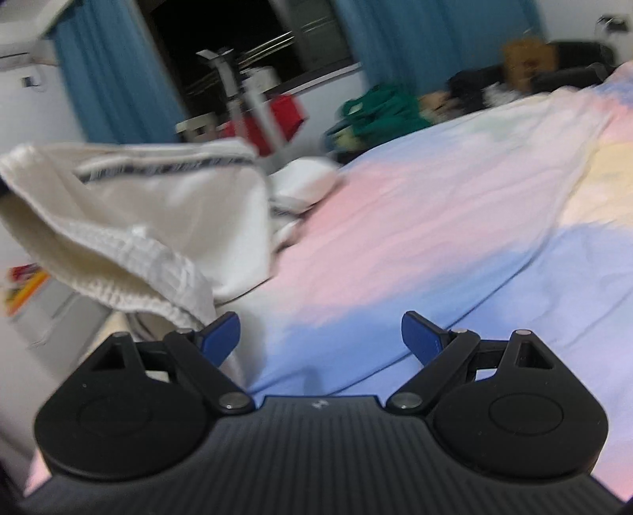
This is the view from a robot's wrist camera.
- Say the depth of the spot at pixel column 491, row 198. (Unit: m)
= 0.35
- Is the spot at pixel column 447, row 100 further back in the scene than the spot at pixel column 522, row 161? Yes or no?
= yes
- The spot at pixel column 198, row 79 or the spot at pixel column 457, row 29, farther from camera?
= spot at pixel column 198, row 79
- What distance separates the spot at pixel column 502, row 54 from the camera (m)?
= 1.35
